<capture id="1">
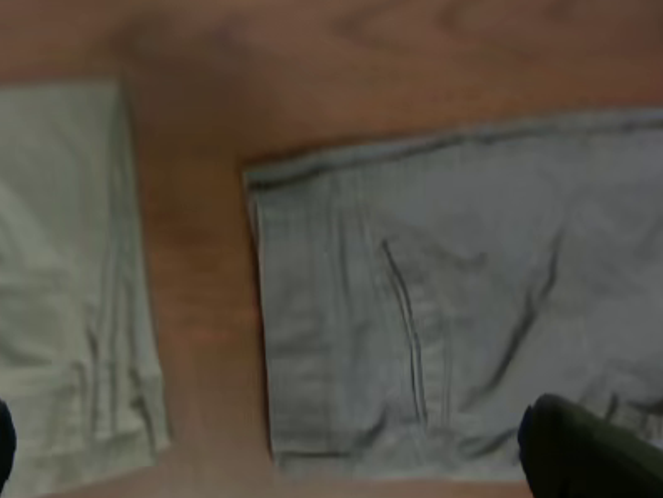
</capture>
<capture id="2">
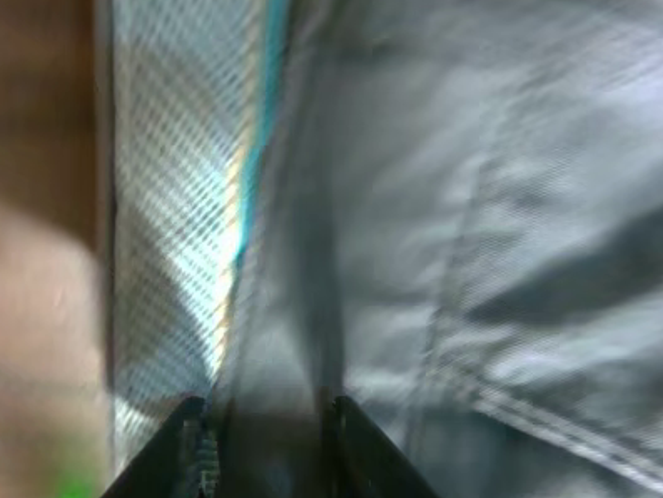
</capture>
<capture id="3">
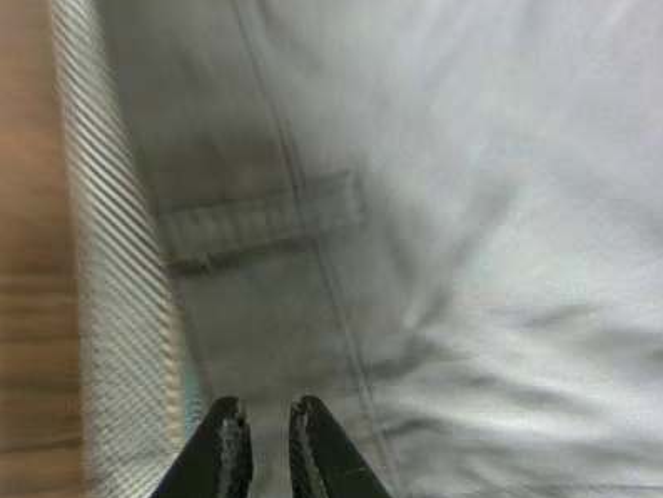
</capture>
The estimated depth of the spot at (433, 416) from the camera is twelve centimetres.
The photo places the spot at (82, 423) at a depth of twelve centimetres.
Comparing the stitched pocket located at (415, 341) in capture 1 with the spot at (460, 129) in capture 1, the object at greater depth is the spot at (460, 129) in capture 1.
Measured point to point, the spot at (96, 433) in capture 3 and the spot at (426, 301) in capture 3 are eight centimetres apart.
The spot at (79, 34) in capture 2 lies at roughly seven centimetres from the camera.
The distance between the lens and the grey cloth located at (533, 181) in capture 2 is eleven centimetres.
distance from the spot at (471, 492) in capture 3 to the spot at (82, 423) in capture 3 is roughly nine centimetres
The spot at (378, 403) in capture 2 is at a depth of thirteen centimetres.
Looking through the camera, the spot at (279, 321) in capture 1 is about thirty-eight centimetres away.
